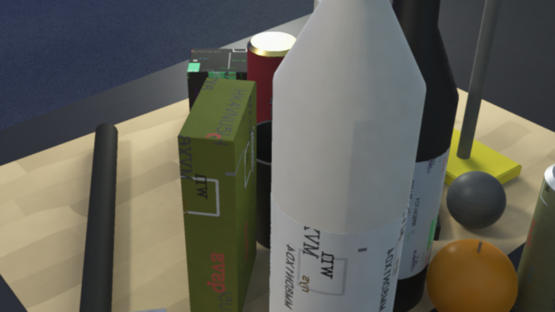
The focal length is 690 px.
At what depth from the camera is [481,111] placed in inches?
33.27

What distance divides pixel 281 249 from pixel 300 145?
0.09 meters

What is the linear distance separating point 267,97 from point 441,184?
0.23 m

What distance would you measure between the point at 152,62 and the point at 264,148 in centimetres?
204.0

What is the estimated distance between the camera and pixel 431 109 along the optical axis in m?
0.46

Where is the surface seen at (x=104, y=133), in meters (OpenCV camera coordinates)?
(-0.185, -0.024, 0.739)

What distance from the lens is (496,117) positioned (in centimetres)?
83.3

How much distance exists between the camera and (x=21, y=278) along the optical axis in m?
0.59

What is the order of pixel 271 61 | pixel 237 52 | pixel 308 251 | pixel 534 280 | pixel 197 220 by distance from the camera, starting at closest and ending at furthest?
pixel 308 251 < pixel 197 220 < pixel 534 280 < pixel 271 61 < pixel 237 52

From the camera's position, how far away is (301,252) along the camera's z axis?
42.4cm

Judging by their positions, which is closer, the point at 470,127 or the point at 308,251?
the point at 308,251

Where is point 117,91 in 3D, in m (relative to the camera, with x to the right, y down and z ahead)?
(-0.201, -0.081, 0.871)

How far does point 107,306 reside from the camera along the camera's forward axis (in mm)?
538

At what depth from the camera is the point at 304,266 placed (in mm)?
429

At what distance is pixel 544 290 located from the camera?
0.53m

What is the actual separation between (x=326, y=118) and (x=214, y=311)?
0.24 meters

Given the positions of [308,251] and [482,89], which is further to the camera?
[482,89]

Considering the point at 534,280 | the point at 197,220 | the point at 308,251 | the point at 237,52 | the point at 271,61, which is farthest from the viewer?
the point at 237,52

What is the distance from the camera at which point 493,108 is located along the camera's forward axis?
0.85 metres

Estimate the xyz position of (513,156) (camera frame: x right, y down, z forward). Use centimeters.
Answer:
(25.9, 0.1, 76.1)

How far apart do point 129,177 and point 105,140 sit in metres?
0.05

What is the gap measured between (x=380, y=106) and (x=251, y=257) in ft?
0.86

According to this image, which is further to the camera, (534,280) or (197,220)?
(534,280)
